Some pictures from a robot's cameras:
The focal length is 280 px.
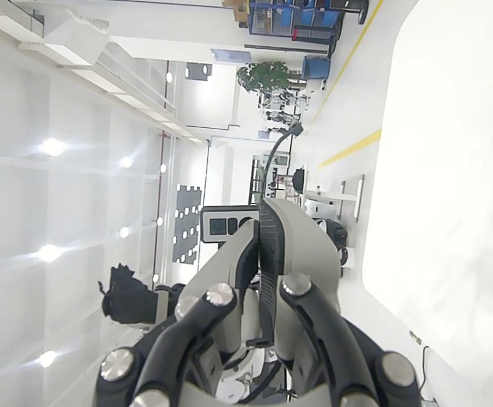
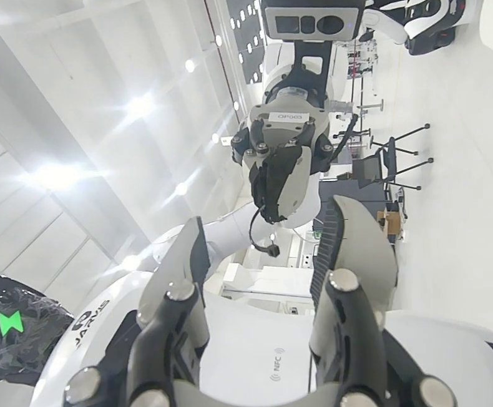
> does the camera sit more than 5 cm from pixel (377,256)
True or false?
True.
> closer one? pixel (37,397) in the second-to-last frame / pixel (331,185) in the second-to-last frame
pixel (331,185) in the second-to-last frame
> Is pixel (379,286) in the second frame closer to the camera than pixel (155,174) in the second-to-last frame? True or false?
True.
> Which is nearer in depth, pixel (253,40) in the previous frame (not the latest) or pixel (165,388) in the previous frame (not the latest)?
pixel (165,388) in the previous frame (not the latest)
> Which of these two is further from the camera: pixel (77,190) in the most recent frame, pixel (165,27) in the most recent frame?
pixel (165,27) in the most recent frame
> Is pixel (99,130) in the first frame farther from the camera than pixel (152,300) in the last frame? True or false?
True.
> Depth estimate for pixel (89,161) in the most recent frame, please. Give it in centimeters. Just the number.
459
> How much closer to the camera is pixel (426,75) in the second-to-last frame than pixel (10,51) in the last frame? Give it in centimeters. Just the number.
329
